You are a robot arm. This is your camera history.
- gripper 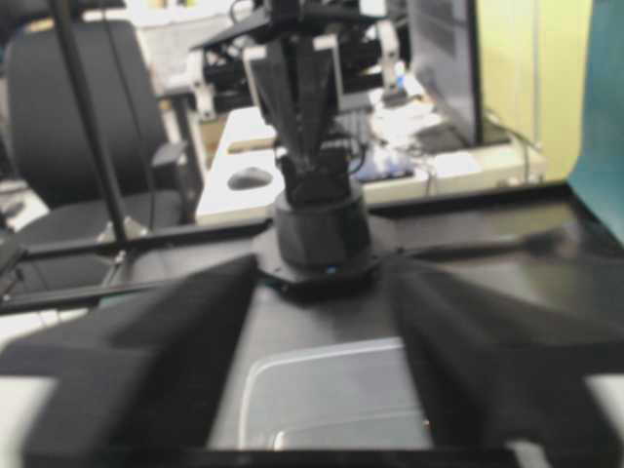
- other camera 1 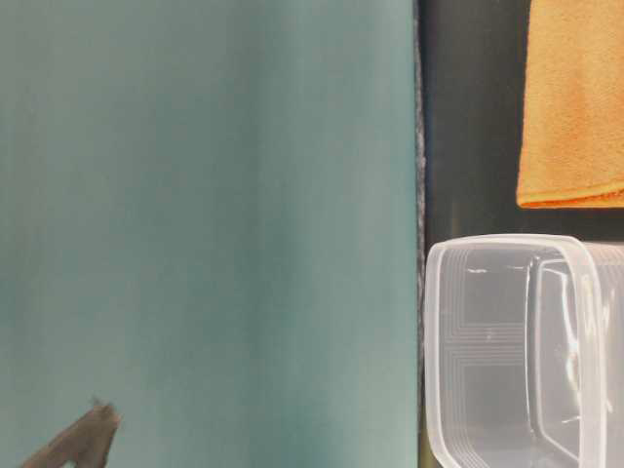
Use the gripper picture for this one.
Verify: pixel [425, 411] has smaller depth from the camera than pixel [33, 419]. nope
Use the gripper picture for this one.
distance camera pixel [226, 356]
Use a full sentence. The distance between the camera and pixel [226, 356] comes out to 13.0 cm.
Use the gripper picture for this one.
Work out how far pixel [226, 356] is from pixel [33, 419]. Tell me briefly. Pixel [226, 356] and pixel [33, 419] are 5.3 cm apart.
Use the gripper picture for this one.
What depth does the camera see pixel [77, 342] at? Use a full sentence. From the look of it, pixel [77, 342] is 8.7 cm from the camera.
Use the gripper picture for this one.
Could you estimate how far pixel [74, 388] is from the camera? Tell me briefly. The distance between the lens and pixel [74, 388] is 8.0 cm.
